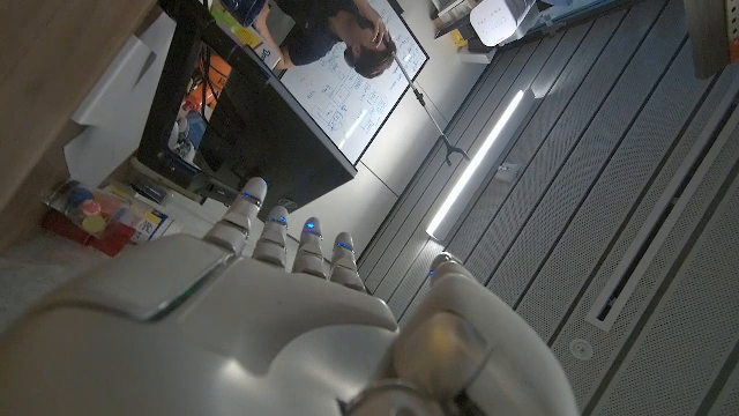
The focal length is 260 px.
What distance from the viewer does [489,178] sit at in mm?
1815

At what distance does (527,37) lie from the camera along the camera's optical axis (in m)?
2.24

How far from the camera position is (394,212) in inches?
96.19

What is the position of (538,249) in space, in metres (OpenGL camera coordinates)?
(0.912, -0.168, -1.340)

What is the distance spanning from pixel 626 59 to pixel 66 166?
7.958ft

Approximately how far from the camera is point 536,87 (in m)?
1.92

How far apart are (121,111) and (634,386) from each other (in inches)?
62.59

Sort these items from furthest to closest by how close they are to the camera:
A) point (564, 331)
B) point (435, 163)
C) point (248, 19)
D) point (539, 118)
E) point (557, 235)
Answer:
point (435, 163) → point (539, 118) → point (557, 235) → point (564, 331) → point (248, 19)

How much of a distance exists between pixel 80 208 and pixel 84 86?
32.6 cm

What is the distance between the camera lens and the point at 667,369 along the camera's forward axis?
0.85 meters

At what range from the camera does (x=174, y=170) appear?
0.48 meters

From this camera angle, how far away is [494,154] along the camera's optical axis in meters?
1.83

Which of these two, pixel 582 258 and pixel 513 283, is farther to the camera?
pixel 513 283

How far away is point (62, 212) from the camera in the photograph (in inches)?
19.94

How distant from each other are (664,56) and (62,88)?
7.479ft

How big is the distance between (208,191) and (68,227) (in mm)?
305

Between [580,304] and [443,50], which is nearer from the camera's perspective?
[580,304]

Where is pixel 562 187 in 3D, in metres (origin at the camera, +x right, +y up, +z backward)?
(1.087, 0.134, -1.402)

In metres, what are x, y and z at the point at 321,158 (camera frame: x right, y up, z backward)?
(-0.113, 0.134, -0.671)

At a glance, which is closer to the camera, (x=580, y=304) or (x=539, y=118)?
(x=580, y=304)

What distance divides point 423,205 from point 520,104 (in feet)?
3.15

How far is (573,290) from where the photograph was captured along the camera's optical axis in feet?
3.74

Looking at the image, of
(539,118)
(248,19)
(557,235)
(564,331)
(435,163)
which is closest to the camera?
(248,19)
